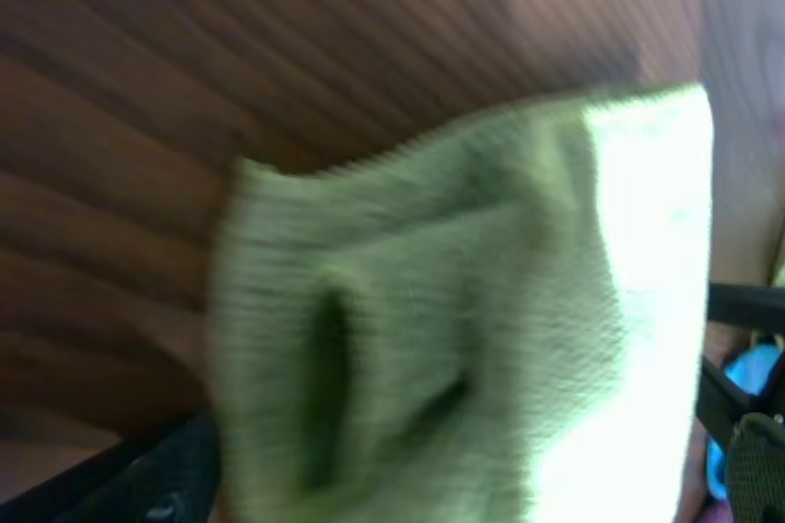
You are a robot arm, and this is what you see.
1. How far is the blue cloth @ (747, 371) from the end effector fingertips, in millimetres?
340
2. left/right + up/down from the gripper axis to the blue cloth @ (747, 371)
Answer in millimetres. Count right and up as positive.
[189, -170]
